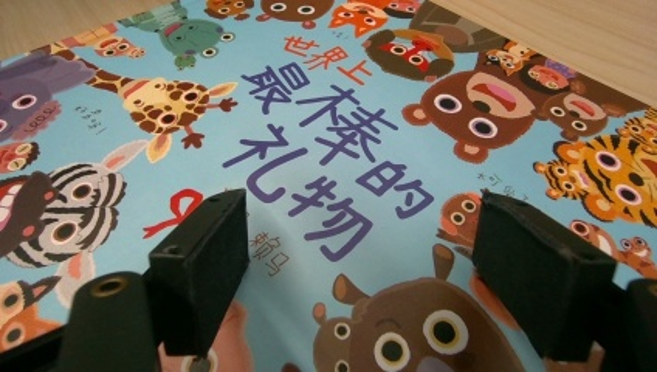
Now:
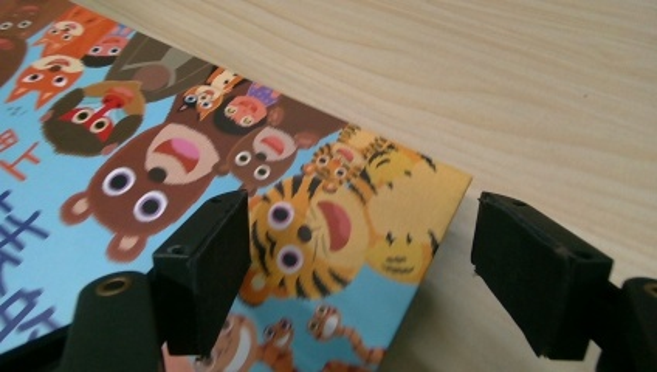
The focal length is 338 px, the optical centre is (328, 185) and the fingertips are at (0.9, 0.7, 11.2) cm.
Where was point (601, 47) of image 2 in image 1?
out of view
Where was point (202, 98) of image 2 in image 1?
[503, 59]
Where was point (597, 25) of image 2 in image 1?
out of view
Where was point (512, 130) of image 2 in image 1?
out of view
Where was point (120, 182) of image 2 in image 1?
[448, 104]
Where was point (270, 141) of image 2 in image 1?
[579, 104]
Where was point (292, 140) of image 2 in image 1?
[600, 108]
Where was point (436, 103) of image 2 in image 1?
out of view
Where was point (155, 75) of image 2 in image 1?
[453, 34]
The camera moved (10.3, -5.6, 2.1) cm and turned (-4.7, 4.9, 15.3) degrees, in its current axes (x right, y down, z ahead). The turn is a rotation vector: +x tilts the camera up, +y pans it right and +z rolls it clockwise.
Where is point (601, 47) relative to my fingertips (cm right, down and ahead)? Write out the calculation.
In image 1: out of view, so can't triangulate
Depth by eye: about 17.4 cm
Right of the camera: about 14.3 cm
Down from the camera: about -7.2 cm
Offset = (right, down, depth) - fingertips = (14.3, -7.2, 17.4) - (0.9, 0.7, 11.2) = (13.4, -7.9, 6.2) cm
Between the fingers? no
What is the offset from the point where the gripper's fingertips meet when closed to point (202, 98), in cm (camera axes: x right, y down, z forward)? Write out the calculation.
In image 1: (503, 59)
Lens distortion: small
Without the rotation = (503, 59) rotated by (4.7, -4.9, -15.3) degrees = (432, -7)
Parallax in x = 432 - 202 = 230 px
Pixels from centre = 432 - 328 = 104 px
Depth = (focal length * move right - pixels from centre * move ahead) / parallax = (338 * 10.3 - 104 * 2.1) / 230 = (3481.4 - 218.4) / 230 = 3263 / 230 = 14.2 cm
Right of the camera = (x - centre x) * depth / focal length = (202 - 328) * 14.2 / 338 = -5.3 cm
Down from the camera = (y - centre y) * depth / focal length = (98 - 185) * 14.2 / 338 = -3.7 cm
Offset = (right, down, depth) - fingertips = (-5.3, -3.7, 14.2) - (0.9, 0.7, 11.2) = (-6.2, -4.4, 3.0) cm
Between the fingers? no
